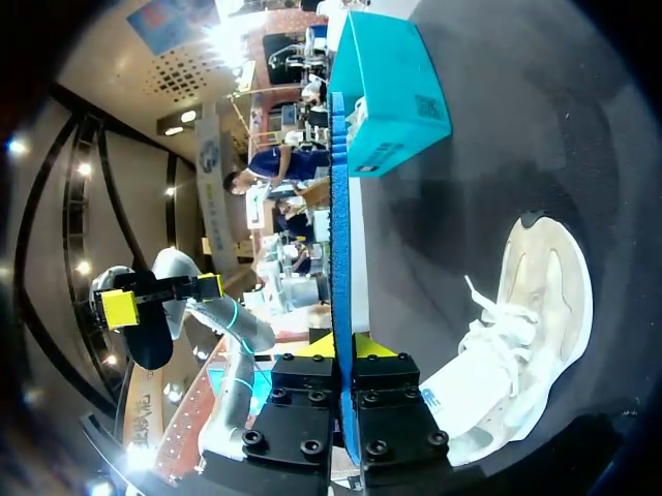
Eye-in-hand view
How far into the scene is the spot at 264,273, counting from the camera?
1.512 m.

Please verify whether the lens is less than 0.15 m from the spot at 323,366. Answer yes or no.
Yes.

